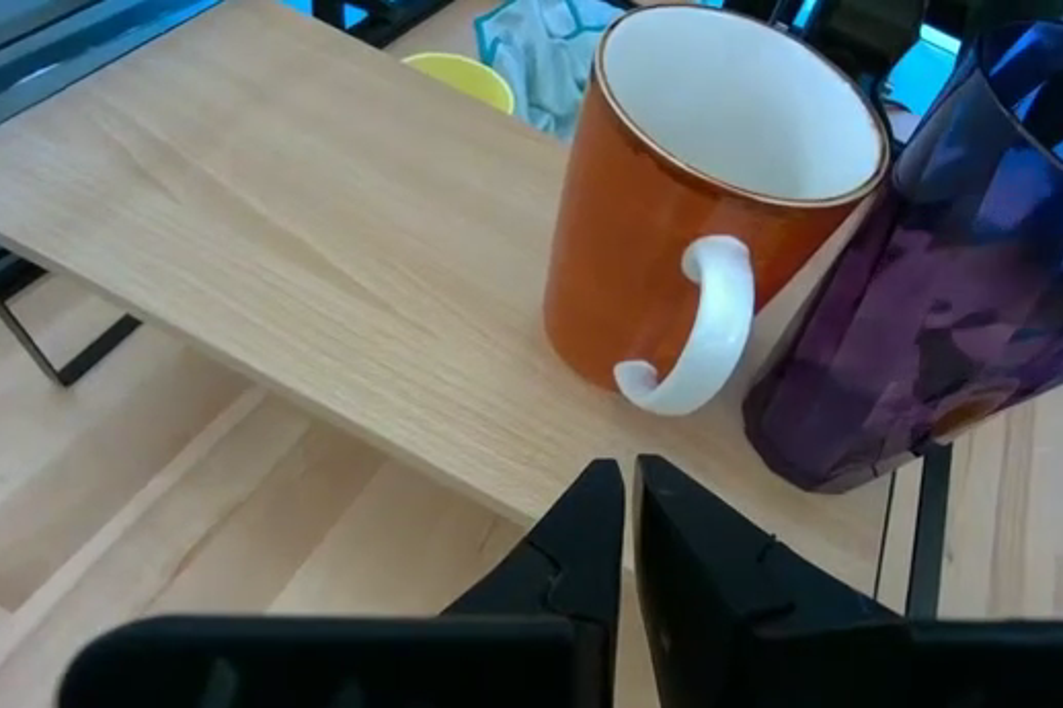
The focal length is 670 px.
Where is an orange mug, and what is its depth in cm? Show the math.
Position in the image: (729, 161)
Opposite edges: (556, 347), (795, 39)
Apparent size = sqrt((795 - 556)^2 + (347 - 39)^2) = 390 px
True size ≈ 13.8 cm
Depth = focal length * true size / apparent size = 670 * 13.8 / 390 = 23.7 cm
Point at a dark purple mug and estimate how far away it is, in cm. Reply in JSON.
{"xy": [1025, 259], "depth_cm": 15.9}
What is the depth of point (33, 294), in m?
0.391
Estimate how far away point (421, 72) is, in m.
0.361
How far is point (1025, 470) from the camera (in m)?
0.509
